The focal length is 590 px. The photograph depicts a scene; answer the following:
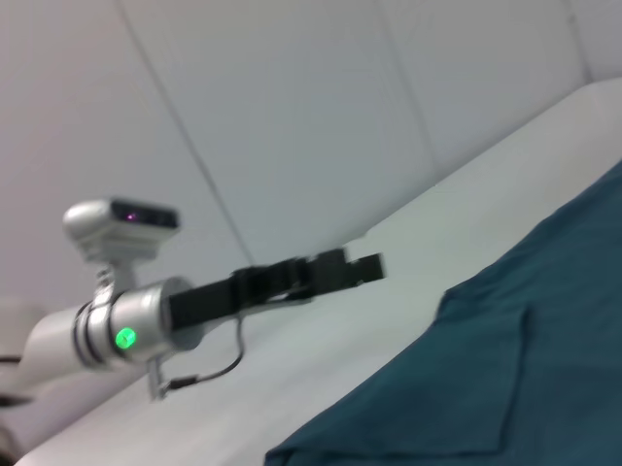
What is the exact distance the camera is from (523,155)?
0.966m

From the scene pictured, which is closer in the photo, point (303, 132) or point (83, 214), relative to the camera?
point (83, 214)

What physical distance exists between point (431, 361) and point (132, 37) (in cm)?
61.1

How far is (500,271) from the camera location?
632 millimetres

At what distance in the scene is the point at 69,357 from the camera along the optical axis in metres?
0.457

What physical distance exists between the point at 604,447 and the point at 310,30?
76.5cm

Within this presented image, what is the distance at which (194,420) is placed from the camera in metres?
0.669

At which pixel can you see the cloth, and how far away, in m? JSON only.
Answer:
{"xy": [437, 388], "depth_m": 0.493}

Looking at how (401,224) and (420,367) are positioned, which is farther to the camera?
(401,224)

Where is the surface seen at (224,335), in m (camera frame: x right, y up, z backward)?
(-0.135, -0.148, -0.871)

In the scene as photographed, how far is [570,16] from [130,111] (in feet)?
2.784

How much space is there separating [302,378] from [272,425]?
70mm

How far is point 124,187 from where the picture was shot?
2.790ft

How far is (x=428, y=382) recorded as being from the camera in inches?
19.97

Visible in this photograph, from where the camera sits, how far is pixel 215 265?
0.924 m

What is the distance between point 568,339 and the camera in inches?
18.77

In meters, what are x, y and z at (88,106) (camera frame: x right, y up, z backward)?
(-0.313, 0.178, -0.816)

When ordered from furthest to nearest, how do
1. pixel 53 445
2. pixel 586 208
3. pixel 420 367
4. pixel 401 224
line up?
pixel 401 224 → pixel 53 445 → pixel 586 208 → pixel 420 367
